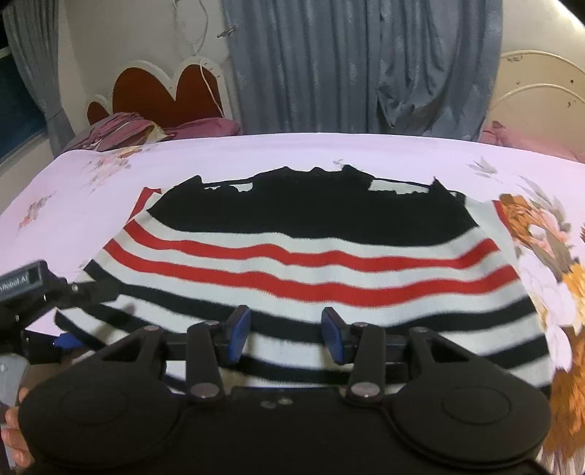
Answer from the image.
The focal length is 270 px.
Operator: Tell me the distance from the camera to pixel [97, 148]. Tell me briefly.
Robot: 43.2 in.
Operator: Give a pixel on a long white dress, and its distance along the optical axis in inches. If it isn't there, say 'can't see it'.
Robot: can't see it
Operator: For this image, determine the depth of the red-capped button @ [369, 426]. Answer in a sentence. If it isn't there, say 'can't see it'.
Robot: can't see it
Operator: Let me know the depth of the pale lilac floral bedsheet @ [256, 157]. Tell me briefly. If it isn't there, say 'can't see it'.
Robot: About 16.6 in from the camera.
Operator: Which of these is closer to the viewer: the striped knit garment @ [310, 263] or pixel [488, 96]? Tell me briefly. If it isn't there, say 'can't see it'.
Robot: The striped knit garment @ [310, 263], it seems.
